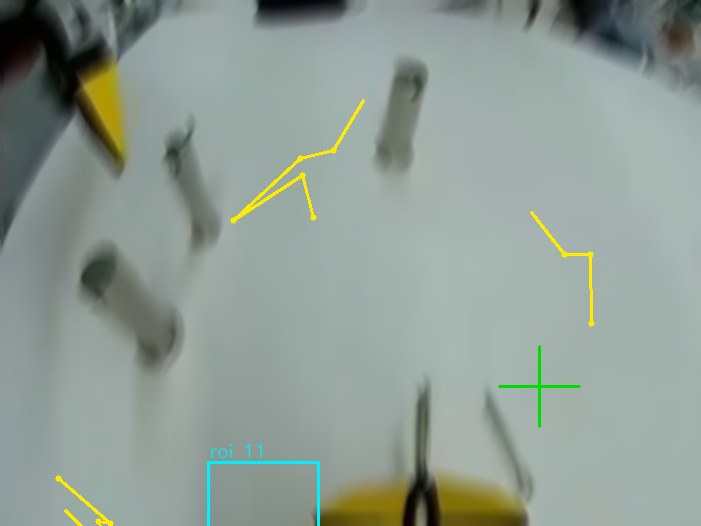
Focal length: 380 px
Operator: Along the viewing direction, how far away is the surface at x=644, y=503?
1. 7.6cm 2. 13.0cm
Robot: 2
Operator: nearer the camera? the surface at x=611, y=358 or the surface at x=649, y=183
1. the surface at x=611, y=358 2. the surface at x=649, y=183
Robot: 1
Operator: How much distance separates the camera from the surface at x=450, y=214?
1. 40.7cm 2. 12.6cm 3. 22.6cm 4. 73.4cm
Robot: 3
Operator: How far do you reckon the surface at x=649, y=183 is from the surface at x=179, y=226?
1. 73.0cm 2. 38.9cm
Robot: 2
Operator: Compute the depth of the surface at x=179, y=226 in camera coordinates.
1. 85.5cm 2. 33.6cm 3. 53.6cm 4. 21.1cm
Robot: 4
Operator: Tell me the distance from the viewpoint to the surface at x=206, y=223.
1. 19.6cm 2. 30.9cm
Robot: 1
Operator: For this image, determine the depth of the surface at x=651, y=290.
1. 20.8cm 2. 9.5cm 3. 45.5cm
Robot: 1
